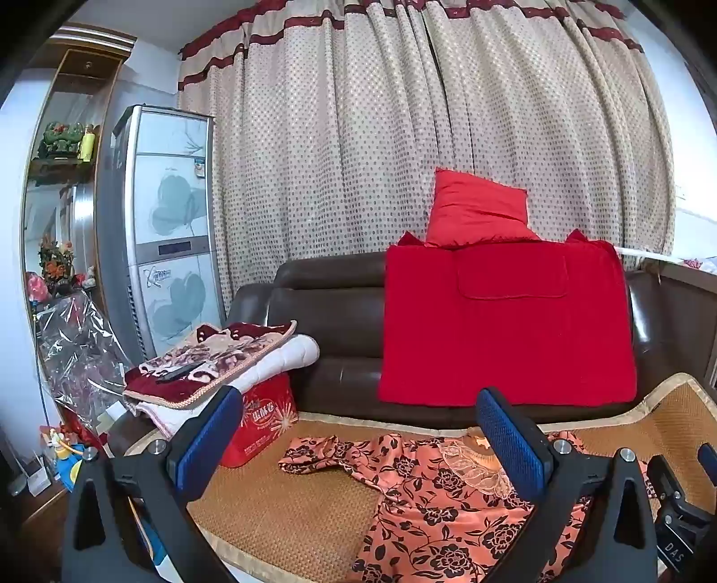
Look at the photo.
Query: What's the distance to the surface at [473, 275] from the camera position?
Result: 87.3 cm
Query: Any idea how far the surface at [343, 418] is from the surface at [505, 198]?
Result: 102.6 cm
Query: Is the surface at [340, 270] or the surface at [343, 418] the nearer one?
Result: the surface at [343, 418]
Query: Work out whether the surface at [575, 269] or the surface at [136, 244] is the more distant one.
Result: the surface at [136, 244]
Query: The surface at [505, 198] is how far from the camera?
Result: 94.1 cm
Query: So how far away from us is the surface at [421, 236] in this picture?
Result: 113.9 cm
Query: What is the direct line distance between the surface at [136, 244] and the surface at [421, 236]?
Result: 126.9 cm
